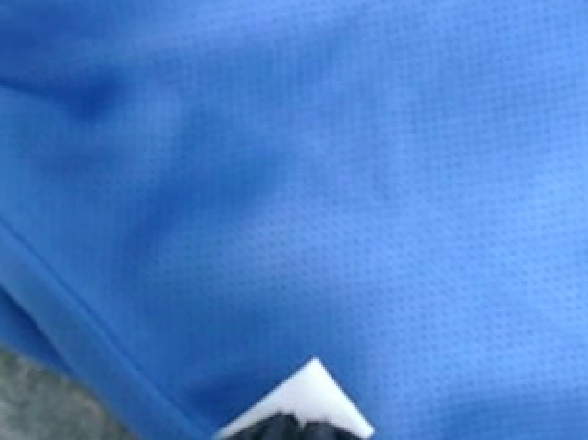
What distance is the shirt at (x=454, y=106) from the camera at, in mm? 144 mm
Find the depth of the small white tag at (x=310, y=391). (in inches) 5.2 in
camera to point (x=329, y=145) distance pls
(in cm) 14.4 cm
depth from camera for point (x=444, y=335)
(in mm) 138 mm
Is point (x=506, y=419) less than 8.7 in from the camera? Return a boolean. true
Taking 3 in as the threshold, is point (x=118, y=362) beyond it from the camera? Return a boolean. true
